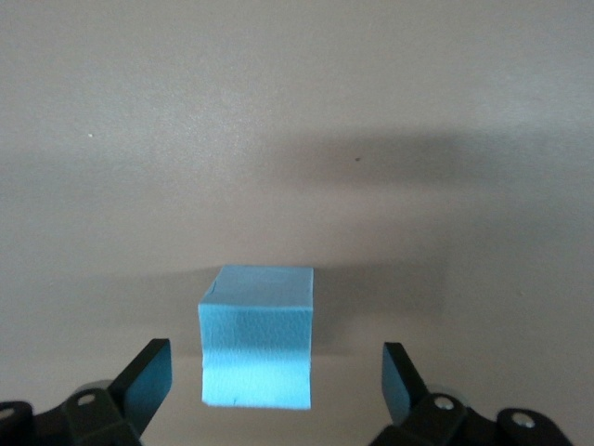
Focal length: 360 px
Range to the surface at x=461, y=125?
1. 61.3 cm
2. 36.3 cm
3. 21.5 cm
3.
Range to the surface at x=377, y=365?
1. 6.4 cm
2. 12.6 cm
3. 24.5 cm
3.
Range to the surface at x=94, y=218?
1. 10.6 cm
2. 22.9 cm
2.
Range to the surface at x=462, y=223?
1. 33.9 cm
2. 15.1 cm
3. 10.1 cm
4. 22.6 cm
4.
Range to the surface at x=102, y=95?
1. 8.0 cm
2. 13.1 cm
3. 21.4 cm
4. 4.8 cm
3.
